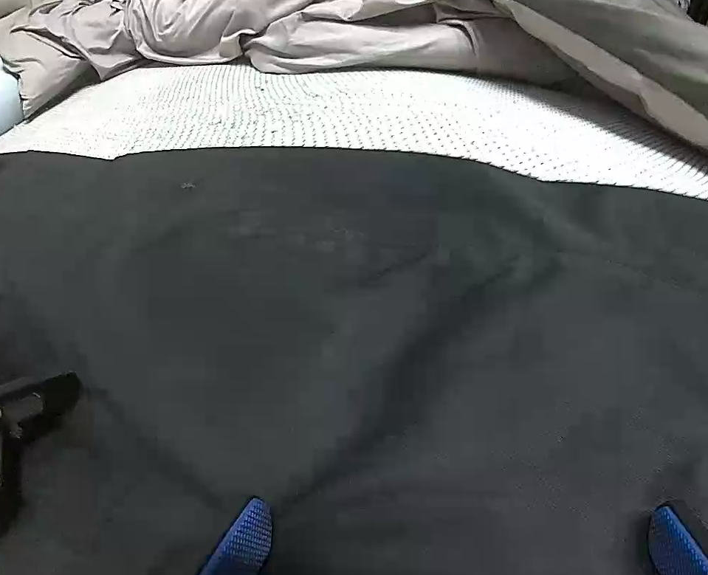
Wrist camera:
camera to the pants at (480,328) distance pls -> 0.153 m
Depth estimate for the spot at (661,548), please. -> 0.078 m
Say the depth of the spot at (152,280). -> 0.190 m
